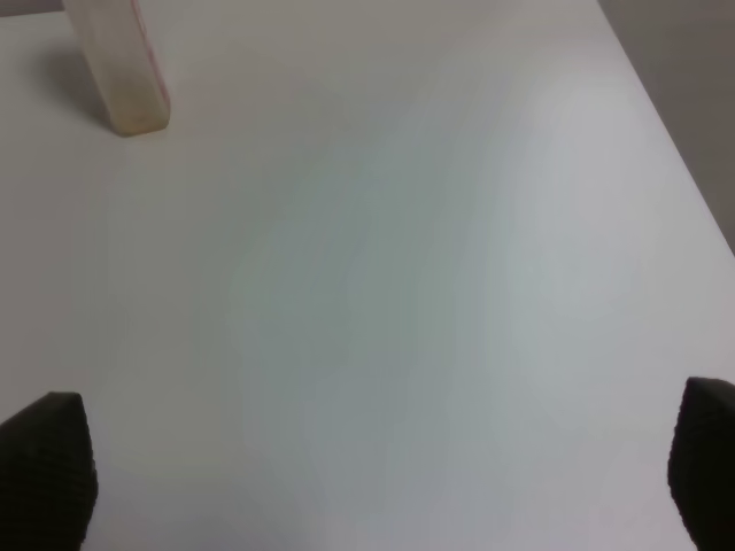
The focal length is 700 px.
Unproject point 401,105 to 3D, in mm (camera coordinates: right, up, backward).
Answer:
(24, 130, -530)

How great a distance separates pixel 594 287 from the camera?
42.4cm

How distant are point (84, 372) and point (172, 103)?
0.755 ft

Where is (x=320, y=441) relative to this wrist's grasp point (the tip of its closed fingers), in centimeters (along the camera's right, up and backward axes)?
(-2.7, -5.4, -23.5)

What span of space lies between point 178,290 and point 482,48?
0.329 metres

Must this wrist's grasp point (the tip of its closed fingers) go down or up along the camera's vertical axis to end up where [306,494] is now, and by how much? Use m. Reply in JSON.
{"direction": "down", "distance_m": 0.075}

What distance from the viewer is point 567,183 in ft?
1.579

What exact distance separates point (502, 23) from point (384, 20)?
101 mm

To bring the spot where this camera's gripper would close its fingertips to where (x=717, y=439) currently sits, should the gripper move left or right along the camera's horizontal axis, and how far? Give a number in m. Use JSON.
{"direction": "right", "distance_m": 0.051}

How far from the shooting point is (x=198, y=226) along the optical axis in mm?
446

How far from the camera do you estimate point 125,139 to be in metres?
0.495

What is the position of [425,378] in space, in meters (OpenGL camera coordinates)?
(0.030, -0.055, -0.381)

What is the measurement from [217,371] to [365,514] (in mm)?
111

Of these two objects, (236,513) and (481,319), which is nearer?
(236,513)

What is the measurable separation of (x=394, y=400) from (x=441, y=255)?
0.107 metres

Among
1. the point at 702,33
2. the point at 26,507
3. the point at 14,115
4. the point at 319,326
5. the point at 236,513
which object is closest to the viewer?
the point at 26,507

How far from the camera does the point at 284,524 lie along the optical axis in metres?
0.329

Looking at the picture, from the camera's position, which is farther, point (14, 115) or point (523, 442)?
point (14, 115)

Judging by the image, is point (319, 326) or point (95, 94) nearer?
point (319, 326)

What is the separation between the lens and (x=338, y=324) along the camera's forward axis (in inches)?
15.81

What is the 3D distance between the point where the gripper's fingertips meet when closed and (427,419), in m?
0.251

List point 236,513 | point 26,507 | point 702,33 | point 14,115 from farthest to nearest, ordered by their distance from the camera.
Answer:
point 702,33
point 14,115
point 236,513
point 26,507

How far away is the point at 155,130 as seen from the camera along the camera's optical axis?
50.1 cm

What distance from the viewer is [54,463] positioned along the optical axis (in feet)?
0.341

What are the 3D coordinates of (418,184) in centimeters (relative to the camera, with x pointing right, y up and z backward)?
(3.3, 6.3, -47.6)

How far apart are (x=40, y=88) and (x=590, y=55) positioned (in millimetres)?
431

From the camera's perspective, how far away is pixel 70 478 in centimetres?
11.0
